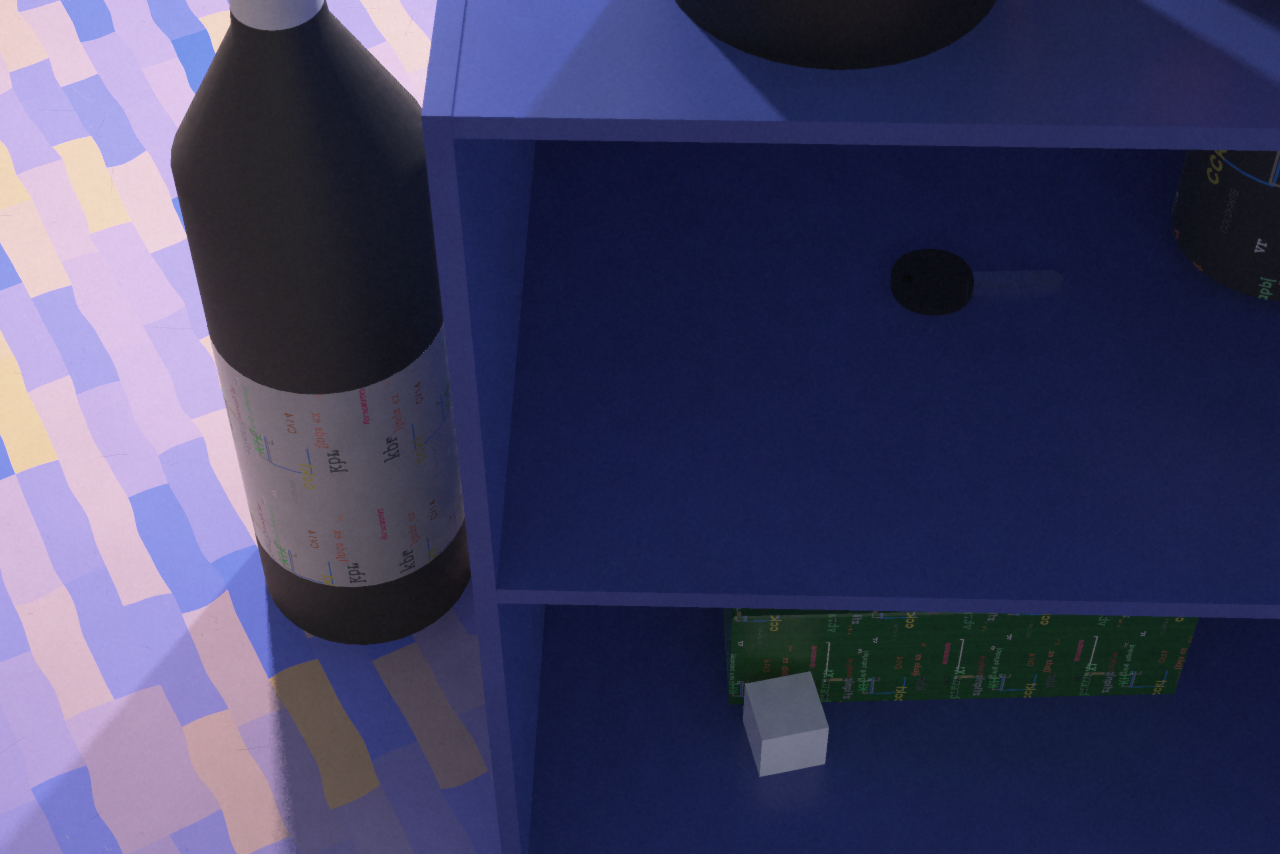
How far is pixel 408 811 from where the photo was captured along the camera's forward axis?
0.849 m

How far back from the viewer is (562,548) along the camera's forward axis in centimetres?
68.2

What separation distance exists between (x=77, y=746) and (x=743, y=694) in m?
0.262

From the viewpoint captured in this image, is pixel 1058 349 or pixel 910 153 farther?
pixel 910 153

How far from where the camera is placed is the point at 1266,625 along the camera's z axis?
894mm

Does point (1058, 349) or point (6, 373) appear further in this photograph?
point (6, 373)

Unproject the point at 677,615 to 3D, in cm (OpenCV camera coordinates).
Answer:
(1.5, 7.6, 89.9)

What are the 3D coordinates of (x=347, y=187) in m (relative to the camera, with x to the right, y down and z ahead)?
(-0.095, -0.078, 0.720)

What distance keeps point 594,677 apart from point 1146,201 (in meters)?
0.284

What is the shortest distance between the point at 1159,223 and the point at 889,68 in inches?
10.44

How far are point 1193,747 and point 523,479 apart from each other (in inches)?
12.40

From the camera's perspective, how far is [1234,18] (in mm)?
547

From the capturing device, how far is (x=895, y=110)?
1.727 ft

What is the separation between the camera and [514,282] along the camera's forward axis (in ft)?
2.361

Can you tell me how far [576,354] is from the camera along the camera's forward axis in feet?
2.408

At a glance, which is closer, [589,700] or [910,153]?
[910,153]

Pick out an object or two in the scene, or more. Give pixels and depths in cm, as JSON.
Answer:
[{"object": "cube", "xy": [785, 723], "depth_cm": 83.5}]

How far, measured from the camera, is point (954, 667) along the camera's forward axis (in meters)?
0.854
